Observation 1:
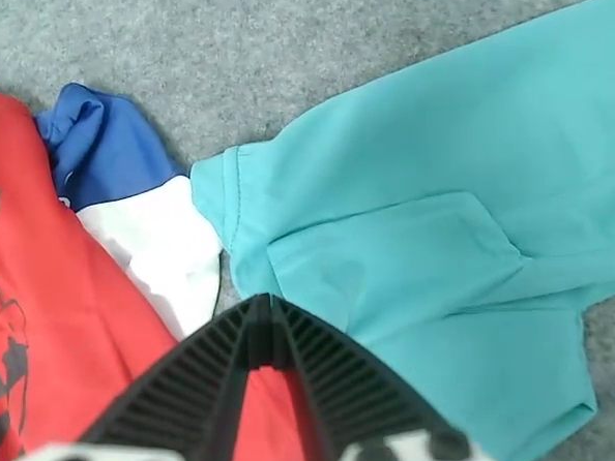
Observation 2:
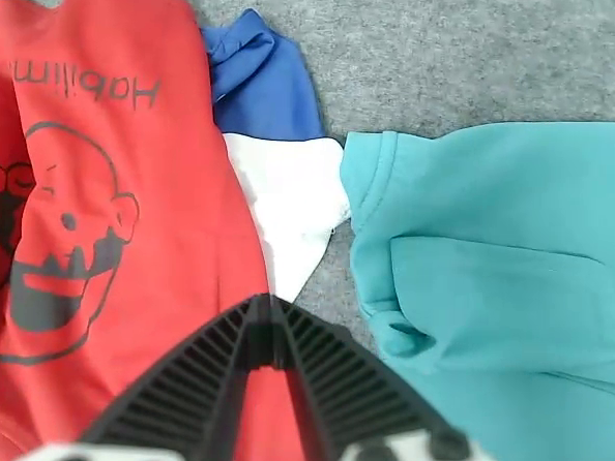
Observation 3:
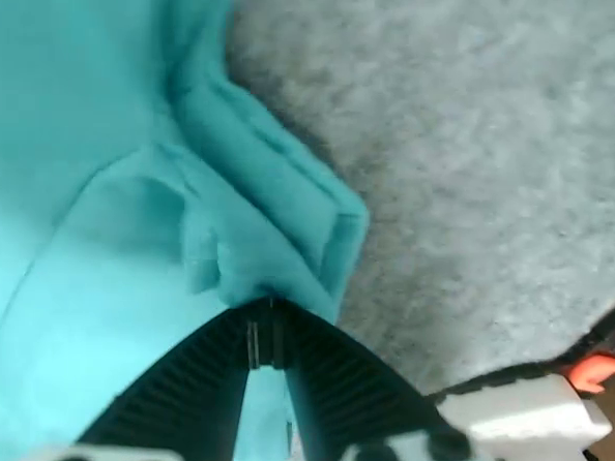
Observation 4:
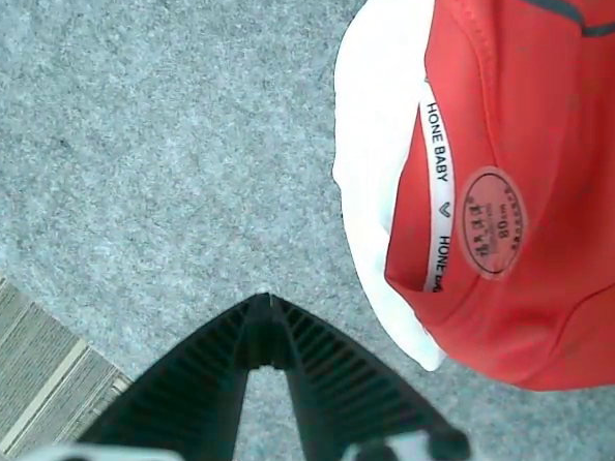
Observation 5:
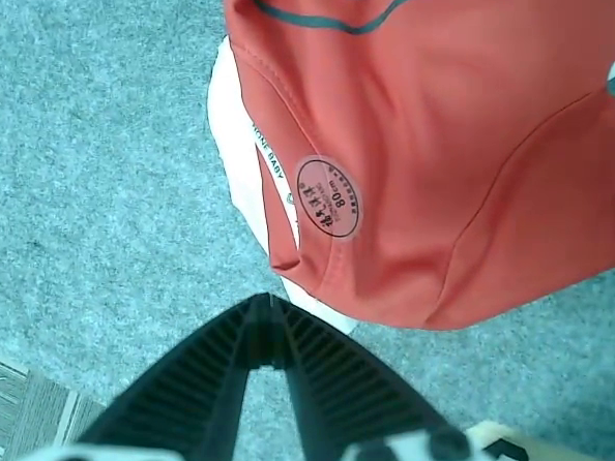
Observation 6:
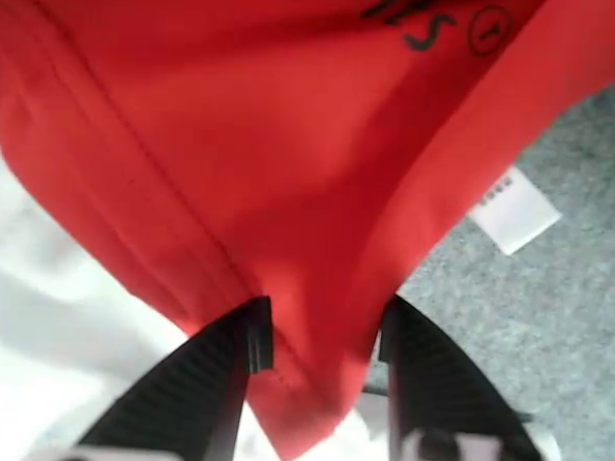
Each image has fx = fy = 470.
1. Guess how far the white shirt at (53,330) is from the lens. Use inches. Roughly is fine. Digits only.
5
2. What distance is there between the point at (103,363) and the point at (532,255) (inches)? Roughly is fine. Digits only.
5
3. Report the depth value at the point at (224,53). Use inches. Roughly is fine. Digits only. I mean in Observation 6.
4
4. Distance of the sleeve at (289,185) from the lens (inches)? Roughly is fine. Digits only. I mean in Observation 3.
4
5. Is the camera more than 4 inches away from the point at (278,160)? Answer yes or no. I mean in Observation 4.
Yes.
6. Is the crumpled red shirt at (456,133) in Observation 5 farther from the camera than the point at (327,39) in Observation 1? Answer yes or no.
No.
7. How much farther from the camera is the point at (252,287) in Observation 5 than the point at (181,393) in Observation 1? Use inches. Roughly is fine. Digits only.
7
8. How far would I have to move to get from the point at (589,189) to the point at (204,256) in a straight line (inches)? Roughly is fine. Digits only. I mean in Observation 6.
5
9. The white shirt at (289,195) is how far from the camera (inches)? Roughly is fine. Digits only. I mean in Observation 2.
10
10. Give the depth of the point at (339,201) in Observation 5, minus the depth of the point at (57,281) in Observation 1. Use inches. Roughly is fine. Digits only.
-2
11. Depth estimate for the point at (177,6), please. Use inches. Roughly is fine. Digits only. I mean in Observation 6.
4
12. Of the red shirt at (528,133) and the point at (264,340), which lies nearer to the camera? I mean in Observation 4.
point at (264,340)
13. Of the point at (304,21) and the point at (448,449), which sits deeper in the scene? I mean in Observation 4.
point at (304,21)
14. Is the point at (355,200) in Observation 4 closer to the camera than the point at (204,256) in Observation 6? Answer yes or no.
No.
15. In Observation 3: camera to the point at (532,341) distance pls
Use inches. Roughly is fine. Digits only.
7
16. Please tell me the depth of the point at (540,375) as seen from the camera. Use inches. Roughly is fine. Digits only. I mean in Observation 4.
7
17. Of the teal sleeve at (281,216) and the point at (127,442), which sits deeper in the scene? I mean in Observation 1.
teal sleeve at (281,216)
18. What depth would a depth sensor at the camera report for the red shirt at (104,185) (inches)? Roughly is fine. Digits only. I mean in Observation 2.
10
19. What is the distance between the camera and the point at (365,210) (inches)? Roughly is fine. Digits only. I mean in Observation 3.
5
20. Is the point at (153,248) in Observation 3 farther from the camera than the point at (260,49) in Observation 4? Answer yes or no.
No.
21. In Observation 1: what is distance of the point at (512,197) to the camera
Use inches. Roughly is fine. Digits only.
10
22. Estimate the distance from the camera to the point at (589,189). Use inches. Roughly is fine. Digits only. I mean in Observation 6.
6
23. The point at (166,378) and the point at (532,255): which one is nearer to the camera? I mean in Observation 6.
point at (166,378)
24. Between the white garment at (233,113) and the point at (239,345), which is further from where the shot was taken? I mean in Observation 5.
white garment at (233,113)
